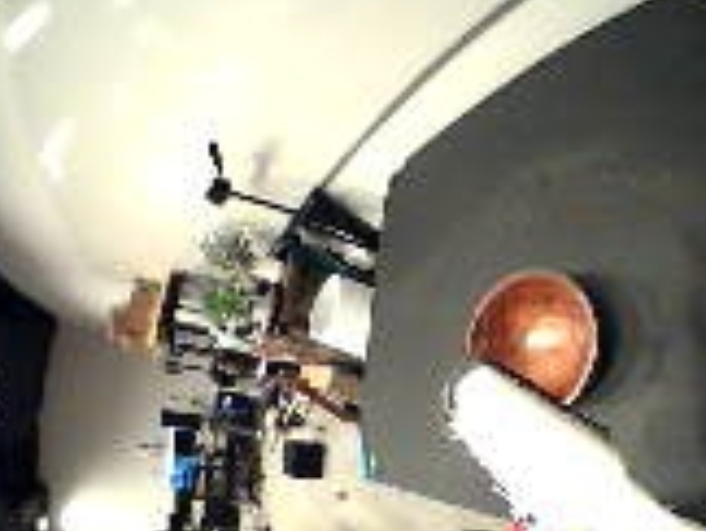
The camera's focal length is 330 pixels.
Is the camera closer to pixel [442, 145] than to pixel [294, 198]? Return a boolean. true
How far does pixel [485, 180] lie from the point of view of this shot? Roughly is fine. 662 mm
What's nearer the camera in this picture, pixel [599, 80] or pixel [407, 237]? pixel [599, 80]
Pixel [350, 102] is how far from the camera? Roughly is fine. 911 mm
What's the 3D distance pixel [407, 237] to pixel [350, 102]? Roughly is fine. 417 mm
